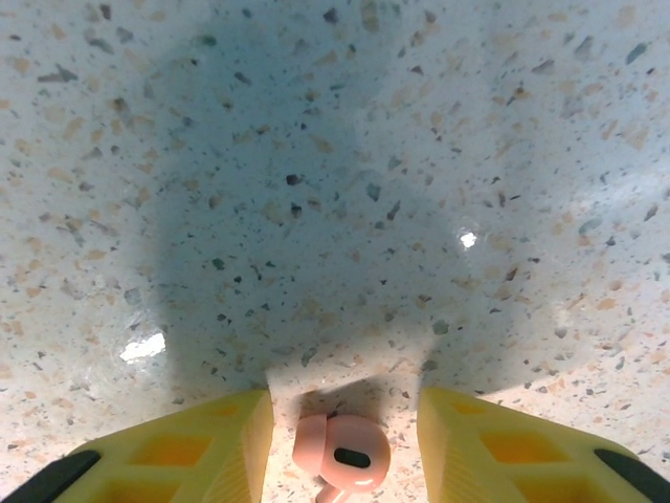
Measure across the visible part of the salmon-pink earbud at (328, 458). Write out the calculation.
Actual size ≈ 2.1 cm
Opposite edges: (293, 458), (389, 458)
Size in the image = 389 − 293 = 96 px
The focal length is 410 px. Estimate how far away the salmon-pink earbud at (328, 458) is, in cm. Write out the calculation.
Distance = focal length × actual size / size in the image = 410 × 2.1 / 96 = 9.0 cm
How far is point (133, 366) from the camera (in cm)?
8.4
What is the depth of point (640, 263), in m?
0.085
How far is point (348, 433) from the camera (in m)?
0.086
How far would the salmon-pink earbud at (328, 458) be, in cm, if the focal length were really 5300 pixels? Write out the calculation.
Distance = focal length × actual size / size in the image = 5300 × 2.1 / 96 = 115.9 cm
